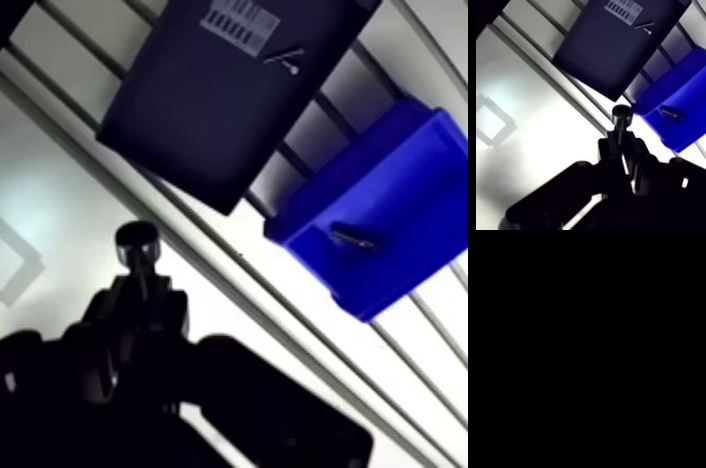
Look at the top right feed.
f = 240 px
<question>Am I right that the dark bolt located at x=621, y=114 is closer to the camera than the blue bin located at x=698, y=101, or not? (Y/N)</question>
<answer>Y</answer>
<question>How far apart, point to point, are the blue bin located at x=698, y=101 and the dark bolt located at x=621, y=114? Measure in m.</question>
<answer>0.307</answer>
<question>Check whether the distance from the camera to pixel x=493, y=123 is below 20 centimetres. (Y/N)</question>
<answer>N</answer>
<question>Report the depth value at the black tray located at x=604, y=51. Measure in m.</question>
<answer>0.369</answer>
